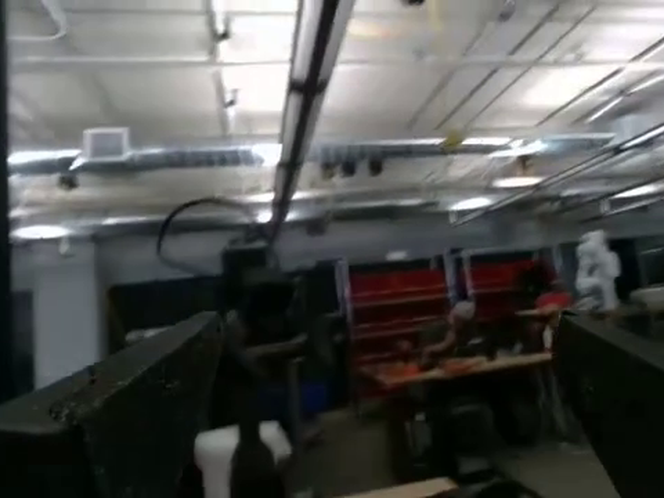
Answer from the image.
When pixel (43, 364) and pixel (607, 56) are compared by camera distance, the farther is pixel (43, 364).
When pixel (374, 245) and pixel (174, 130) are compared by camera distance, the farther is pixel (374, 245).
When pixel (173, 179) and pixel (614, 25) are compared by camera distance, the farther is pixel (173, 179).
